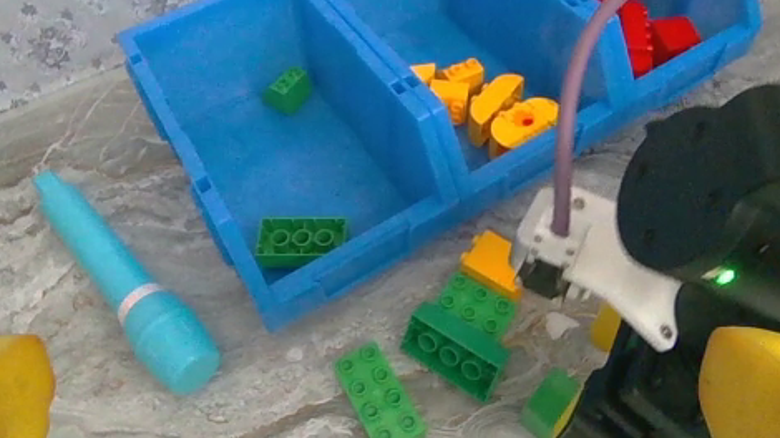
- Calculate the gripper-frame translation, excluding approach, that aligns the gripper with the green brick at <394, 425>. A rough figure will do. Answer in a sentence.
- Pointing the fingers straight at the green brick at <394, 425> calls for a shift of 0.01 m right and 0.26 m down.
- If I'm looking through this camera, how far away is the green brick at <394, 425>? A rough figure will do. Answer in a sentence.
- The green brick at <394, 425> sits 0.39 m from the camera.
